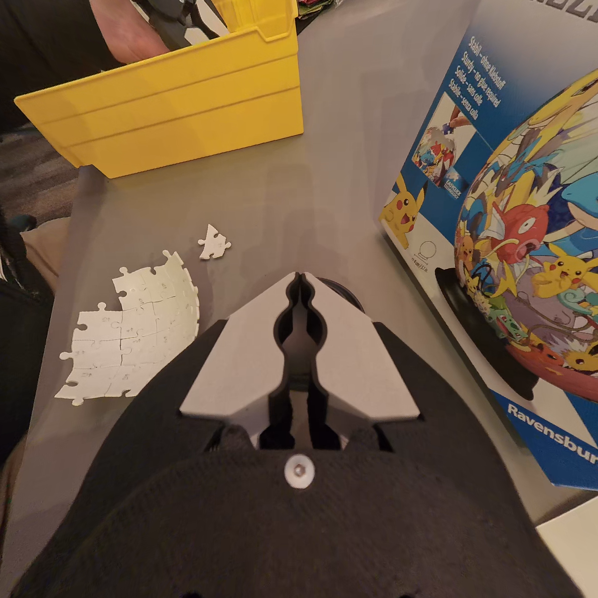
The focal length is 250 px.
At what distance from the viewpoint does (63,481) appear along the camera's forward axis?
17.8 cm

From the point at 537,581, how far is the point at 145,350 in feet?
0.772

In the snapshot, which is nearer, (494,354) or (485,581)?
(485,581)

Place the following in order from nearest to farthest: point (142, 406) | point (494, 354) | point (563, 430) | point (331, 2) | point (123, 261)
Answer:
point (142, 406) < point (563, 430) < point (494, 354) < point (123, 261) < point (331, 2)

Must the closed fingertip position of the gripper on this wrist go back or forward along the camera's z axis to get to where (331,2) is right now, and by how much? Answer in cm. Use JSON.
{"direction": "forward", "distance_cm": 31.4}

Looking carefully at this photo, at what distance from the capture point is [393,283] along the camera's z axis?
0.654 feet

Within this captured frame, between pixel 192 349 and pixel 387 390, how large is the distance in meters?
0.061

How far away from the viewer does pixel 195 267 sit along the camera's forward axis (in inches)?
9.61

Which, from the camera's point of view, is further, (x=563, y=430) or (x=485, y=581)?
(x=563, y=430)

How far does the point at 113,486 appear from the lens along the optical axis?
5.0cm

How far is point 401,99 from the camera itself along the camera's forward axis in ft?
0.981

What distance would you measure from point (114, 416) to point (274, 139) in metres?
0.325

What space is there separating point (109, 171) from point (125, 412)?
1.254 ft

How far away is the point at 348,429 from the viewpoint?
0.070m

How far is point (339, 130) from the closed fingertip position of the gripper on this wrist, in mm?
237

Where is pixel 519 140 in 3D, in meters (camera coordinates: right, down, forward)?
(0.094, -0.067, 0.106)

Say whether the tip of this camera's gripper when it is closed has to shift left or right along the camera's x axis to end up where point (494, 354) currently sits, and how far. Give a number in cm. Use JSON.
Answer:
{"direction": "right", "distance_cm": 10.6}

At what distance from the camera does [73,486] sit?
0.176 m

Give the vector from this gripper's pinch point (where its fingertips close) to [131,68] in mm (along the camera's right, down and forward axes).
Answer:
(-153, -195, 75)

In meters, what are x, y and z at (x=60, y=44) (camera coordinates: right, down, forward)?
(-0.279, -0.297, 0.293)

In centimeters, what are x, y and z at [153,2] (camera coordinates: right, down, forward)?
(-15.0, -30.6, 25.9)

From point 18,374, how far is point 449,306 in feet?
1.151

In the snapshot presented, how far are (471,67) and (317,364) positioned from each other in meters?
0.155

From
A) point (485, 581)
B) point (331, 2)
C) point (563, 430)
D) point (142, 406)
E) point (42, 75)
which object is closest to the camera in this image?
point (485, 581)

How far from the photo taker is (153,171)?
0.328 meters

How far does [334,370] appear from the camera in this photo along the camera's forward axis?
7.6cm

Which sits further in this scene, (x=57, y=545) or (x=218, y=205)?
(x=218, y=205)
